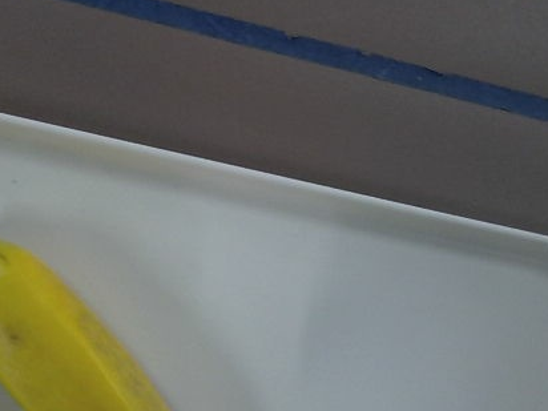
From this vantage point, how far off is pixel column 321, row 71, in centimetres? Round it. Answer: 26 centimetres.
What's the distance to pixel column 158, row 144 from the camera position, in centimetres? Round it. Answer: 24 centimetres.
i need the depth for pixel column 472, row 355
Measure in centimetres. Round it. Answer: 26 centimetres.
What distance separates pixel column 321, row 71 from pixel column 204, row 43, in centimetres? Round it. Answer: 5 centimetres.
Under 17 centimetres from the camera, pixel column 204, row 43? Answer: Nope.
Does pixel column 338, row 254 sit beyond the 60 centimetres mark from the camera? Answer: Nope.
